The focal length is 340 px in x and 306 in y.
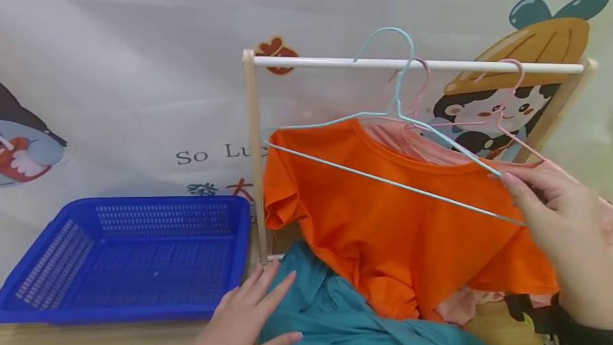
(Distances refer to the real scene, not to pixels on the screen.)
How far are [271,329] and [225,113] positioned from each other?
1.292 ft

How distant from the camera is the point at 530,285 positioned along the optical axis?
47.6cm

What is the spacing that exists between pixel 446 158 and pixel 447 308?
29.0 cm

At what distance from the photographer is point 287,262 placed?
666mm

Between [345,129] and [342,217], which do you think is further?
[342,217]

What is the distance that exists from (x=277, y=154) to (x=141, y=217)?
0.343 metres

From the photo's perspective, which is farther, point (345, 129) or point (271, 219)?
point (271, 219)

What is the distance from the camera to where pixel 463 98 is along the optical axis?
1.695 ft

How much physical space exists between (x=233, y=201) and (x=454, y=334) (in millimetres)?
474

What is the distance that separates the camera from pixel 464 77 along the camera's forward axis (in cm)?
47.6

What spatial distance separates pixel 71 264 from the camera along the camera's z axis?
64.7 centimetres

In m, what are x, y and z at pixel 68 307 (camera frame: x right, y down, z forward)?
(-0.399, 0.252, 0.594)

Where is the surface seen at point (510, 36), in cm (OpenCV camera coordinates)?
(25.8, -19.2, 42.2)

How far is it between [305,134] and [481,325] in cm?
47.8

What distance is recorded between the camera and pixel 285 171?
583 millimetres

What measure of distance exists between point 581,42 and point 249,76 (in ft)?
1.481

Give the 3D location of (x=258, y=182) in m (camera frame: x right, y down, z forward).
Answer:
(-0.074, 0.016, 0.532)

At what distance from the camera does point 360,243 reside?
2.010 feet

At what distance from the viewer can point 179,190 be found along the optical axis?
0.674 m

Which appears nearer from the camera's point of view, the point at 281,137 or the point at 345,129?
the point at 345,129

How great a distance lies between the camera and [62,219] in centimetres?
65.1
